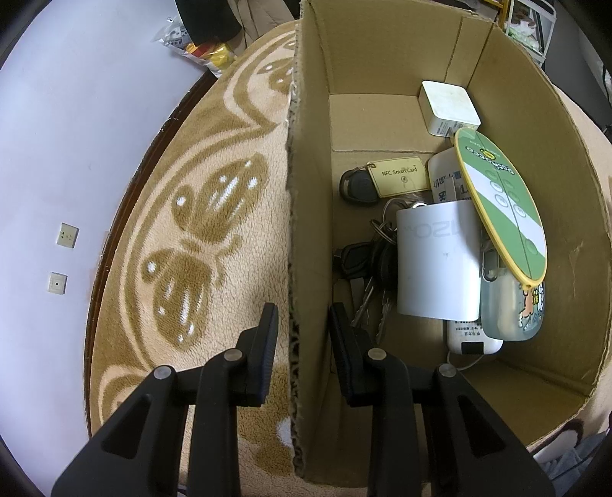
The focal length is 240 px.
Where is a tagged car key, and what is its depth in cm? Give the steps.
Location: (358, 186)
Edge pixels: (340, 196), (373, 182)
Apparent size = √((373 - 340)² + (196 - 182)²) = 36 px
Actual size ≈ 2.5 cm
Depth = focal length · actual size / apparent size = 240 · 2.5 / 36 = 16.7 cm
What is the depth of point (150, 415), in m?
0.043
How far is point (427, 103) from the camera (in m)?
0.150
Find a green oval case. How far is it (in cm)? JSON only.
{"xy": [501, 203], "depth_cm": 8.4}
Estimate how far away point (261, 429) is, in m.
0.150
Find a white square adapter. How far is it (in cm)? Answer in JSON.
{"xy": [450, 107], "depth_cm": 13.9}
